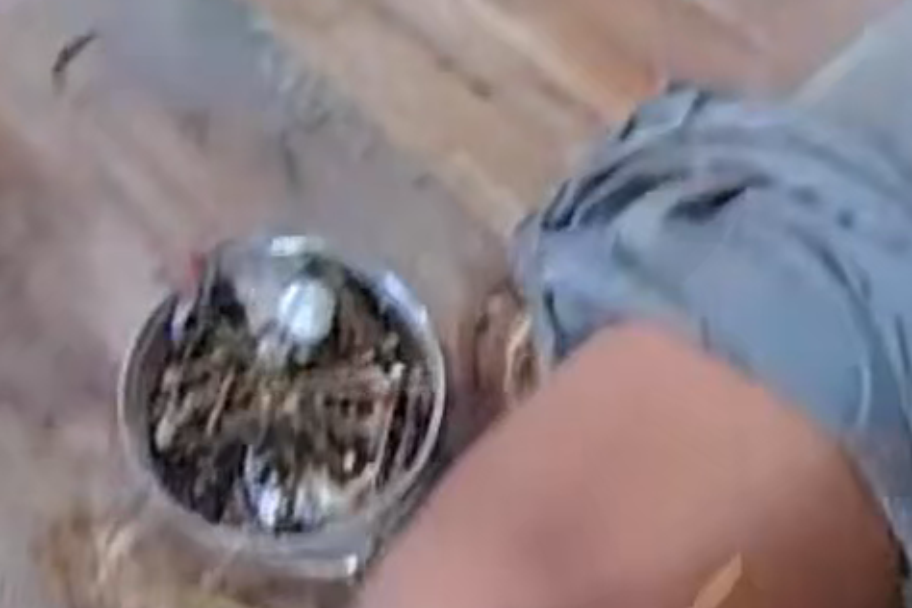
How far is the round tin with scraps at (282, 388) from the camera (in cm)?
75.0
